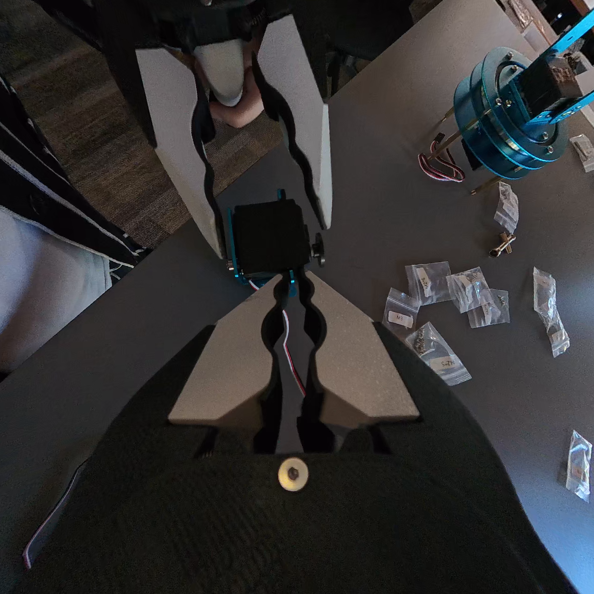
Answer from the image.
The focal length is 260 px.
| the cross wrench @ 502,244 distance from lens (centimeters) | 30.0 |
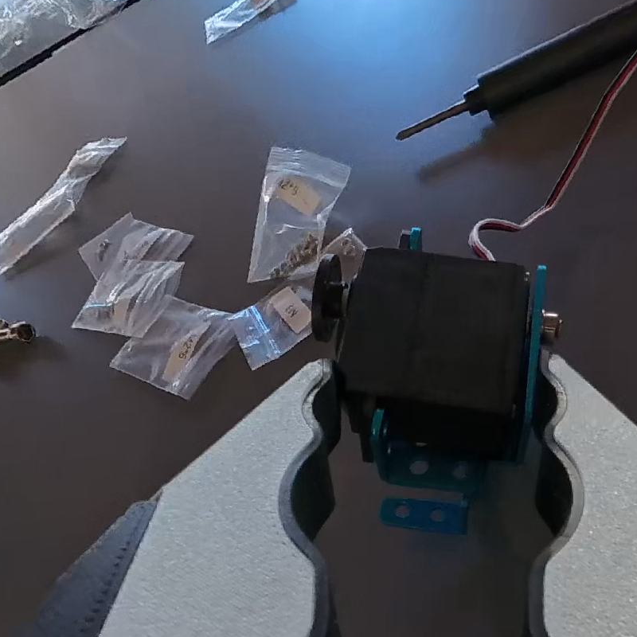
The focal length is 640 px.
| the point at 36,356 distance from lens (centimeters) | 34.8 |
